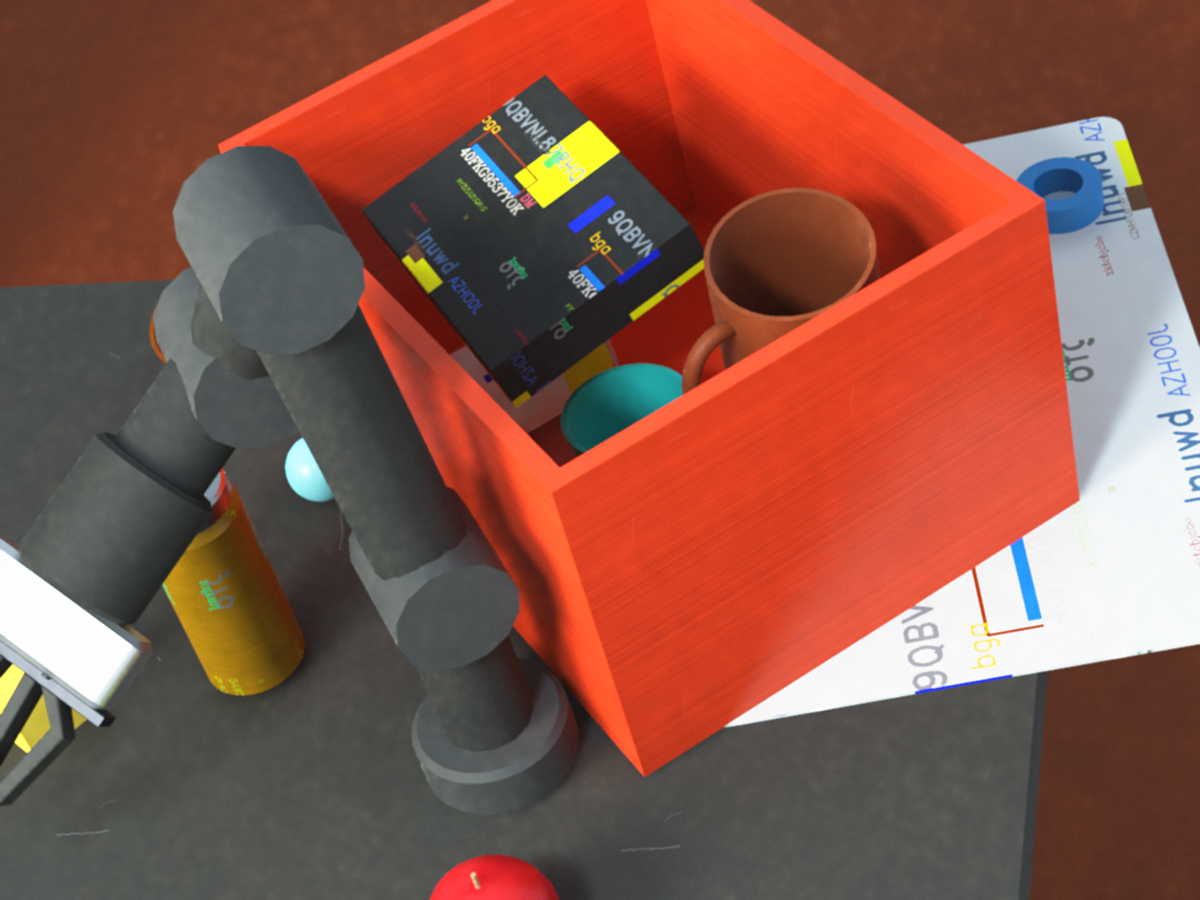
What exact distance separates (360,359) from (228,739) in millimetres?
363

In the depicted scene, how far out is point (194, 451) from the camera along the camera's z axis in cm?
116.7

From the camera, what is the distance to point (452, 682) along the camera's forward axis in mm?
1253

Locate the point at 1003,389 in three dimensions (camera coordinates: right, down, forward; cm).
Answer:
(21.6, -3.2, 128.5)

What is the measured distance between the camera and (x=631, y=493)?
3.864 feet

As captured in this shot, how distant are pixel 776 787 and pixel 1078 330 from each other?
0.379 meters

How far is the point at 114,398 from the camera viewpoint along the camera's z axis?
163.8 cm

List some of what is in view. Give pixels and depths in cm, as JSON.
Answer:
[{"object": "jar", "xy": [234, 601], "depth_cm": 135.1}]

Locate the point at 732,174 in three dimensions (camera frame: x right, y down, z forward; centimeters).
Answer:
(8.5, -17.7, 154.7)

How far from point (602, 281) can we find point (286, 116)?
9.32 inches

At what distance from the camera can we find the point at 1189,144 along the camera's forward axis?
2.696m

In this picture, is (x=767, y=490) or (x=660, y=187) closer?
(x=767, y=490)

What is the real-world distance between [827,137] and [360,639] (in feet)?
1.318

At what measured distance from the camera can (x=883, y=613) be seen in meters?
1.331

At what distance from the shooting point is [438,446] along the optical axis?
1.322 metres

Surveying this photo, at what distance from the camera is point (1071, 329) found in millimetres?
1476

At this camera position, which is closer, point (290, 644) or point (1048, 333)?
point (1048, 333)

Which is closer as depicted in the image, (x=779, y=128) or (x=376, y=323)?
(x=376, y=323)
